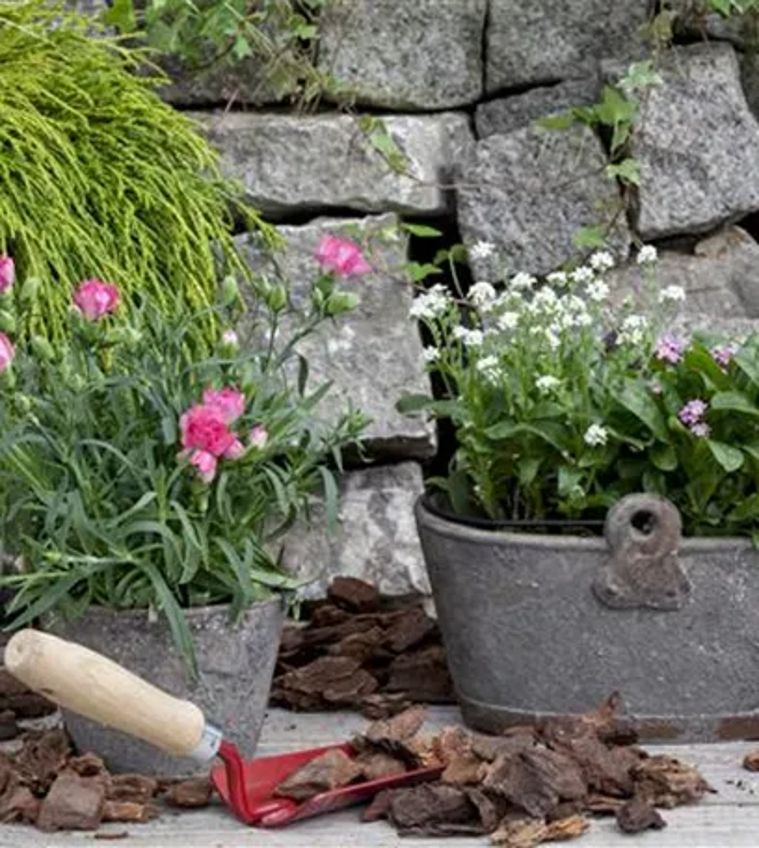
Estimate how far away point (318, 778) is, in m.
3.988
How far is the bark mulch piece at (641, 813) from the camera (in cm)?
387.4
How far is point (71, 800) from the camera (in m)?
3.934
